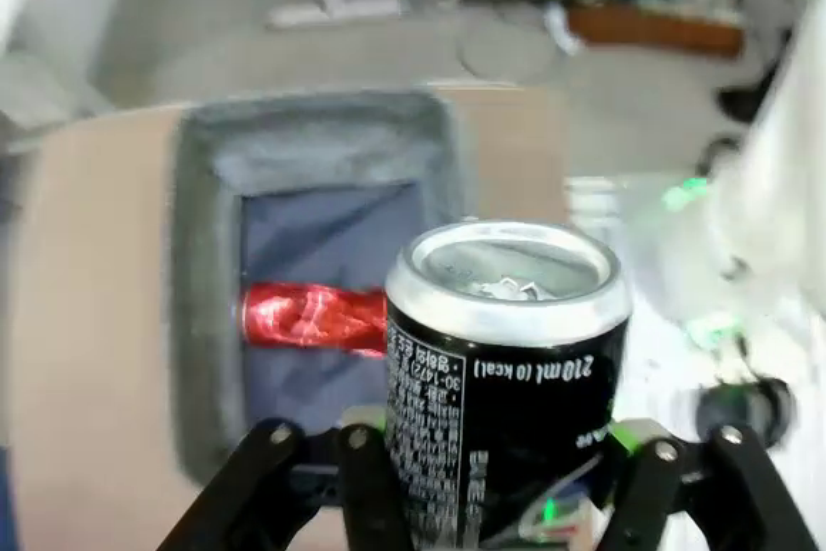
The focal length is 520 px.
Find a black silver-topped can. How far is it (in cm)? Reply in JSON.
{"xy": [510, 311], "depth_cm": 8.5}
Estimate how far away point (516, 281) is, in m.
0.105
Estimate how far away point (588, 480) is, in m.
0.104
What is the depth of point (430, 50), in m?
1.546
